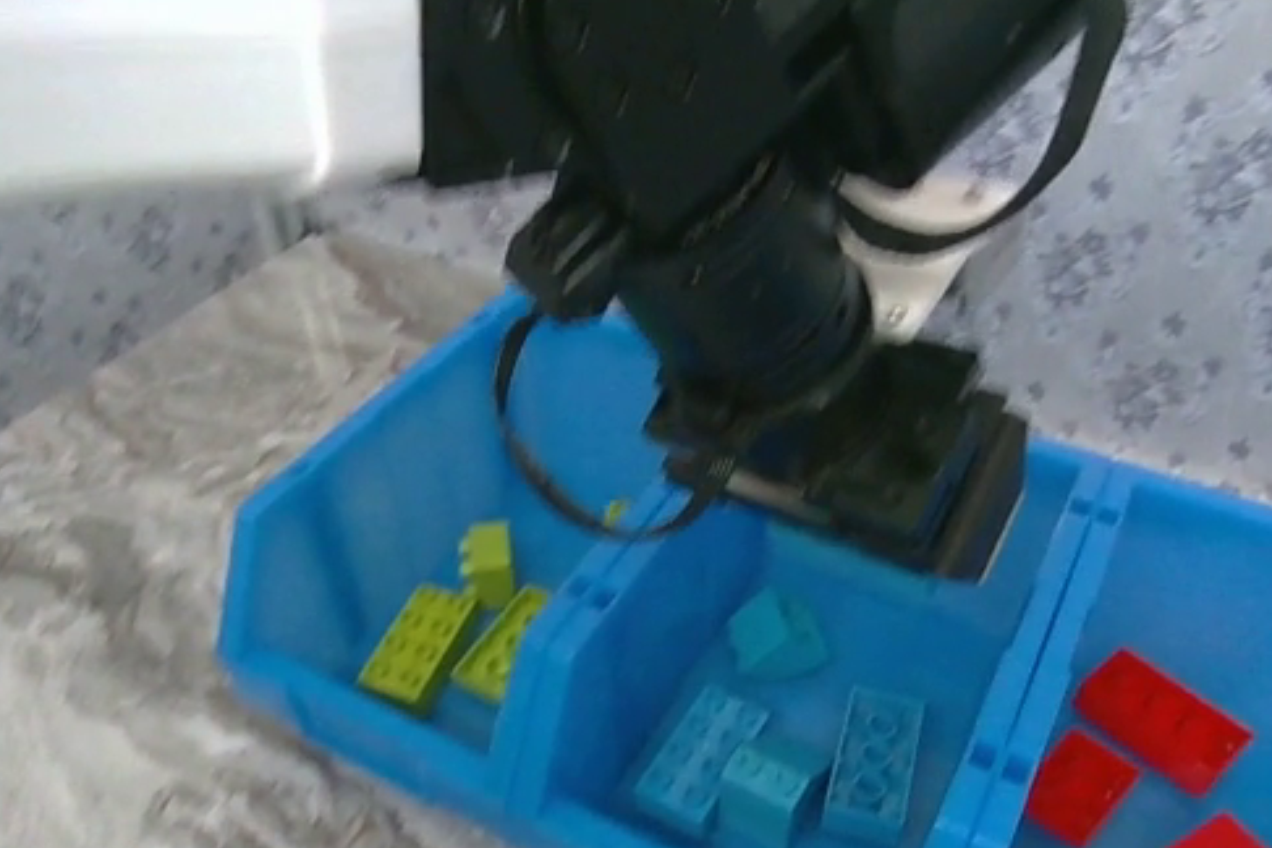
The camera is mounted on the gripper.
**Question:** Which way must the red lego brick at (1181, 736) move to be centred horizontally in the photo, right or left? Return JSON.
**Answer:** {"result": "left"}

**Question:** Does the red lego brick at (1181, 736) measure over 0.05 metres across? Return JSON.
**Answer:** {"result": false}

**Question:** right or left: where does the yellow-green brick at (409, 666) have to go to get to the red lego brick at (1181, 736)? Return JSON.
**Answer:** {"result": "right"}

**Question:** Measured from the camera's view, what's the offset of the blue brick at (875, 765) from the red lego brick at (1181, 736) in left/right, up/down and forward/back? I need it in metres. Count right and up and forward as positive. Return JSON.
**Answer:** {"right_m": -0.130, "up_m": -0.012, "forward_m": 0.004}

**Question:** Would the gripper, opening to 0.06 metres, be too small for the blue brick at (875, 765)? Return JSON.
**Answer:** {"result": false}

